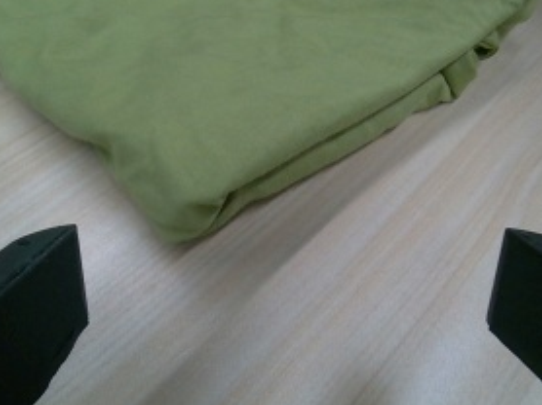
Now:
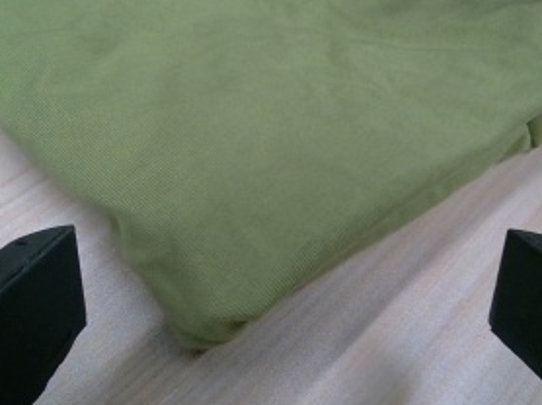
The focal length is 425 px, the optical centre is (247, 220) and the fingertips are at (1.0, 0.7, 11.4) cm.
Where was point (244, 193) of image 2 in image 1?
[207, 118]
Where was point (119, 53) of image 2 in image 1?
[109, 30]
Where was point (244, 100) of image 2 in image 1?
[209, 59]
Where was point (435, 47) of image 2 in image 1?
[365, 17]
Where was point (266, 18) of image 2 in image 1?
[229, 3]
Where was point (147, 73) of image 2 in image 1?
[131, 44]
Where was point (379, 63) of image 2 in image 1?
[318, 30]
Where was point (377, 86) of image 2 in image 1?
[315, 46]
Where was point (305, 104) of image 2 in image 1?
[257, 60]
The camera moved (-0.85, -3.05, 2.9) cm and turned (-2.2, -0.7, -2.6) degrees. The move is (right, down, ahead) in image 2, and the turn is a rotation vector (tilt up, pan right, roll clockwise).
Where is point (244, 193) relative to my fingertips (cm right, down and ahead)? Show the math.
Match in image 1: (207, 118)
Lens distortion: small
Corrected for the turn = (207, 118) rotated by (2.2, 0.7, 2.6) degrees = (217, 99)
Parallax in y = 99 − 193 = -94 px
Pixels from centre = 99 − 220 = -121 px
Depth = (focal length × move down − pixels from centre × move ahead) / parallax = (425 × (-3.05) − (-121) × 2.9) / (-94) = (-1296.25 − (-350.9)) / (-94) = -945.35 / (-94) = 10.1 cm
Right of the camera = (x − centre x) × depth / focal length = (244 − 247) × 10.1 / 425 = -0.1 cm
Down from the camera = (y − centre y) × depth / focal length = (193 − 220) × 10.1 / 425 = -0.6 cm
From the fingertips = (right, down, depth) − fingertips = (-0.1, -0.6, 10.1) − (1.0, 0.7, 11.4) = (-1.1, -1.3, -1.3) cm
Would the fingertips close on that exact spot? maybe
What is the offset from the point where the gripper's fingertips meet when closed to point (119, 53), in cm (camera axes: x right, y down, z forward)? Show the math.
Match in image 1: (109, 30)
Lens distortion: small
Corrected for the turn = (109, 30) rotated by (2.2, 0.7, 2.6) degrees = (121, 5)
Parallax in y = 5 − 53 = -48 px
Pixels from centre = 5 − 220 = -215 px
Depth = (focal length × move down − pixels from centre × move ahead) / parallax = (425 × (-3.05) − (-215) × 2.9) / (-48) = (-1296.25 − (-623.5)) / (-48) = -672.75 / (-48) = 14.0 cm
Right of the camera = (x − centre x) × depth / focal length = (119 − 247) × 14.0 / 425 = -4.2 cm
Down from the camera = (y − centre y) × depth / focal length = (53 − 220) × 14.0 / 425 = -5.5 cm
From the fingertips = (right, down, depth) − fingertips = (-4.2, -5.5, 14.0) − (1.0, 0.7, 11.4) = (-5.2, -6.2, 2.6) cm
Would the fingertips close on that exact spot? no
